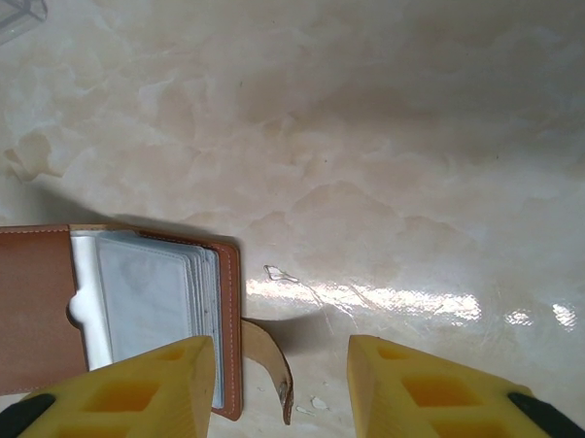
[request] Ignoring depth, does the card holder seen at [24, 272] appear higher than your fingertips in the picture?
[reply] Yes.
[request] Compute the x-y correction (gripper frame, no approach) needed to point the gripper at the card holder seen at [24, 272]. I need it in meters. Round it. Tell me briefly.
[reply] Shift 0.14 m to the left and 0.05 m down.
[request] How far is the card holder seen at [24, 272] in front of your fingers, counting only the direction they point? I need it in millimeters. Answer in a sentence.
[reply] The remaining forward travel before the fingers are even with the card holder seen at [24, 272] is 102 mm.
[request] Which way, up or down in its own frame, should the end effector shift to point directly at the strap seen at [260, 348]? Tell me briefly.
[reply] It's down in the gripper's frame.
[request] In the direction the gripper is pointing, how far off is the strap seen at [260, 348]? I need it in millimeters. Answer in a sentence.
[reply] Counting only the direction the gripper points, the strap seen at [260, 348] is ahead of the jaw tips by 75 mm.
